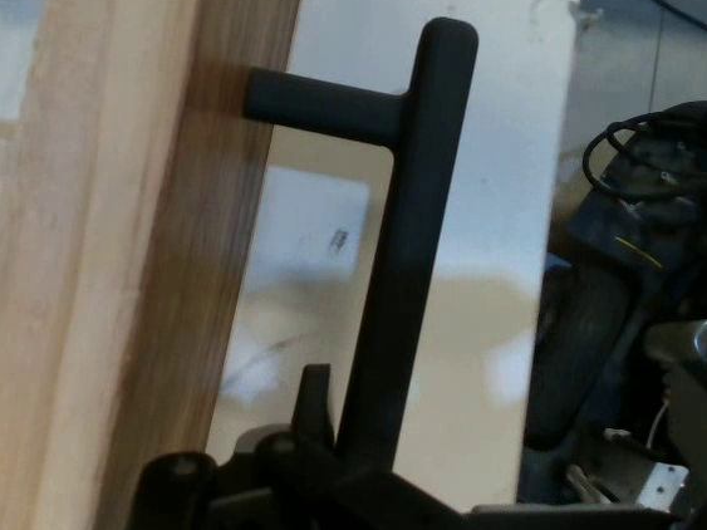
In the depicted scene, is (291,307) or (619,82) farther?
(619,82)

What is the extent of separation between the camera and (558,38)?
0.255 metres

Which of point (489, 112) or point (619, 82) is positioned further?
point (619, 82)

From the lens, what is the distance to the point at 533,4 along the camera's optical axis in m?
0.256

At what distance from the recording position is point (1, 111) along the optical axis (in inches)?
10.31

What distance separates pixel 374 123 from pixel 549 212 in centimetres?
9.8

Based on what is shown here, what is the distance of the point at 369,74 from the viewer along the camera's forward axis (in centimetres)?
25.7

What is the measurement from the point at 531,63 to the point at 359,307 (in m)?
0.100

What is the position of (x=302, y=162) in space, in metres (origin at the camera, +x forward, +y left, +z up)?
(0.256, 0.017, 0.035)

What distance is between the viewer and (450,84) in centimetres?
17.5

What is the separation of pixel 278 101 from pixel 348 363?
10.6 centimetres

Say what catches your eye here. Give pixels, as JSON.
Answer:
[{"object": "black T-shaped handle", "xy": [416, 202]}]

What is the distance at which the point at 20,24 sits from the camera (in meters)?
0.263

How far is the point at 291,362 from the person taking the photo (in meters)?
0.253

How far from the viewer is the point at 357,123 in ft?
0.581

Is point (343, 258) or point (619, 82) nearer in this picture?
point (343, 258)

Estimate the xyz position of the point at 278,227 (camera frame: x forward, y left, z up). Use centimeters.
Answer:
(25.6, 2.5, 1.3)

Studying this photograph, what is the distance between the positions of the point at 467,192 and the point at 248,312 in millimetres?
84
